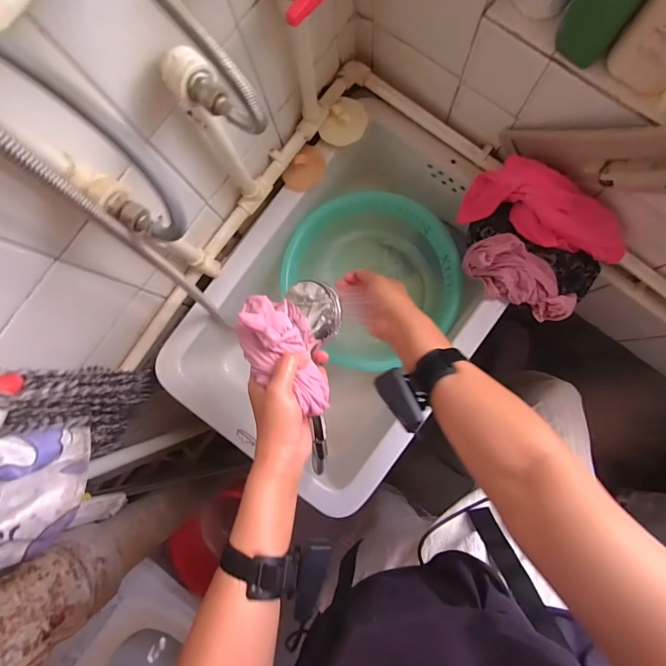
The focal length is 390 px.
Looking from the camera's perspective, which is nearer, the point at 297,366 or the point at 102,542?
the point at 297,366

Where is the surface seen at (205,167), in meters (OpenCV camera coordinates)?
(-0.166, -0.214, 0.515)

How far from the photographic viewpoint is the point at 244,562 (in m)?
0.36

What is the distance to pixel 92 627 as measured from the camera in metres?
1.02

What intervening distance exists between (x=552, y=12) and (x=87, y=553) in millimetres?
867

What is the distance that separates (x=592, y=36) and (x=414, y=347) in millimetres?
361

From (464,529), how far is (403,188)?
578 mm

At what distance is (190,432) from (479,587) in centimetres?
65.0

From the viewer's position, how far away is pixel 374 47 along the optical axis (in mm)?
600

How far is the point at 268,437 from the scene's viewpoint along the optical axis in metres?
0.40

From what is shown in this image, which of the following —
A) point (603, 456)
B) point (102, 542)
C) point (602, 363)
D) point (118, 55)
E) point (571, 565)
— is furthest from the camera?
point (603, 456)

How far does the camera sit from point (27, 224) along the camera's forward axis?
0.36 metres

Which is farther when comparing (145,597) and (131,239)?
(145,597)

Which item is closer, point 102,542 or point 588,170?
point 588,170

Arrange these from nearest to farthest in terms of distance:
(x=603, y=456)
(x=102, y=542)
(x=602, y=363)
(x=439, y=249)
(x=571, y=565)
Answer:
(x=571, y=565) → (x=102, y=542) → (x=439, y=249) → (x=602, y=363) → (x=603, y=456)

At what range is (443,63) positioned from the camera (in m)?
0.53

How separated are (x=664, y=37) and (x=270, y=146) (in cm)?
46.6

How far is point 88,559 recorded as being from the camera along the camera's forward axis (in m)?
0.54

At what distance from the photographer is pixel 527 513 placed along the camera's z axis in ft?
0.99

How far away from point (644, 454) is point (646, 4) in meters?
1.00

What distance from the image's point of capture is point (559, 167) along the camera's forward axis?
524 millimetres

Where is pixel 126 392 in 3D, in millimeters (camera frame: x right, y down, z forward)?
(-319, 93, 610)

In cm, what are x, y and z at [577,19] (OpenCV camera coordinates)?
(24.3, -31.1, 38.9)
